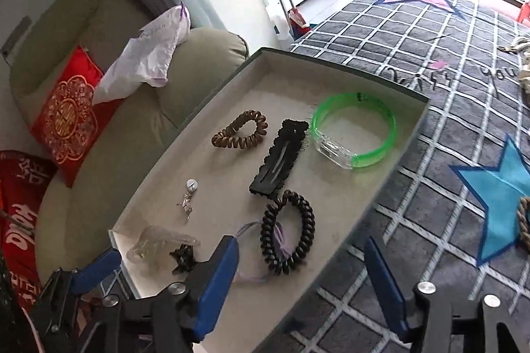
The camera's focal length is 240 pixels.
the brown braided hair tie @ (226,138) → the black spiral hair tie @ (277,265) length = 131 mm
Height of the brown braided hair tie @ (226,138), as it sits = 20 mm
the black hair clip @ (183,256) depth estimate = 188 mm
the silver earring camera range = 226 mm
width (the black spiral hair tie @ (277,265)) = 41 mm
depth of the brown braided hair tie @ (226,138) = 229 mm
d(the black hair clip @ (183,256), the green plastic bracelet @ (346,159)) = 162 mm
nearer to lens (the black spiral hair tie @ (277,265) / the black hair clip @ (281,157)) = the black spiral hair tie
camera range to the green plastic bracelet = 195 mm
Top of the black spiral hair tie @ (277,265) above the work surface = 16 mm
